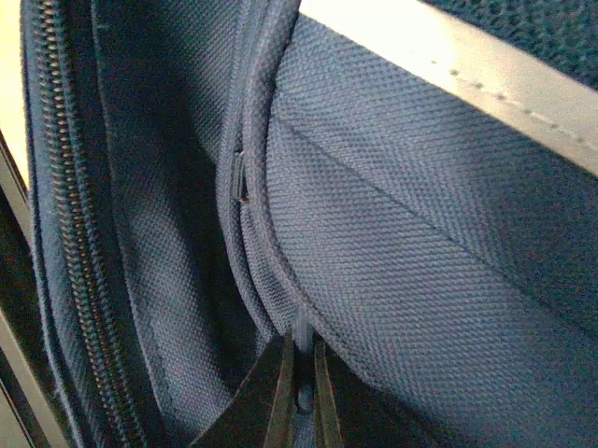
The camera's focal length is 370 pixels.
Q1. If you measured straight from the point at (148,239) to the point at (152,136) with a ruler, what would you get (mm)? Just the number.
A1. 24

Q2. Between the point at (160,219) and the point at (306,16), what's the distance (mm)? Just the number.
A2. 52

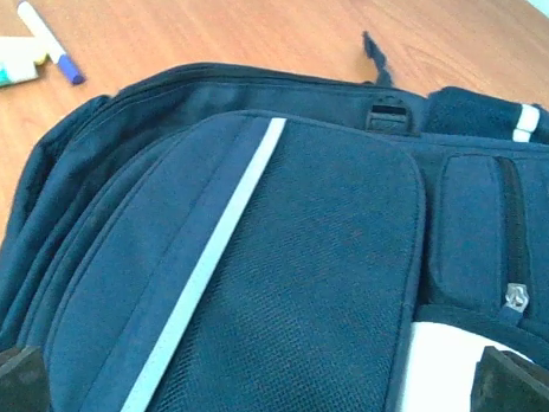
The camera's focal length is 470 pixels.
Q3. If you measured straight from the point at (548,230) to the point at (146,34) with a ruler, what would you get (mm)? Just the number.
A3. 386

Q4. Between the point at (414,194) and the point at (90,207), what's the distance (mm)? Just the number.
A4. 188

